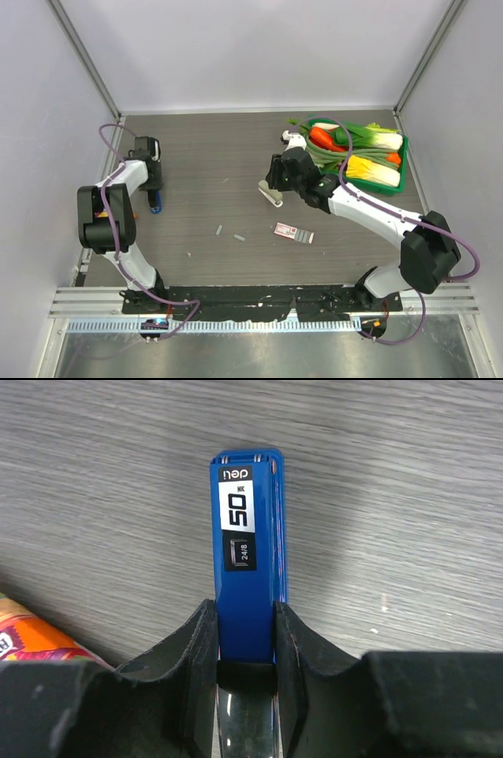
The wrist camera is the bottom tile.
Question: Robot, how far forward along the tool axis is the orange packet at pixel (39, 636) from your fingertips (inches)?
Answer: About 0.4 in along the axis.

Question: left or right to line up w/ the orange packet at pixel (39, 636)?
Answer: Left, as far as I can tell.

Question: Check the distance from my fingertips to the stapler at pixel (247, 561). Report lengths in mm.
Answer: About 34 mm.

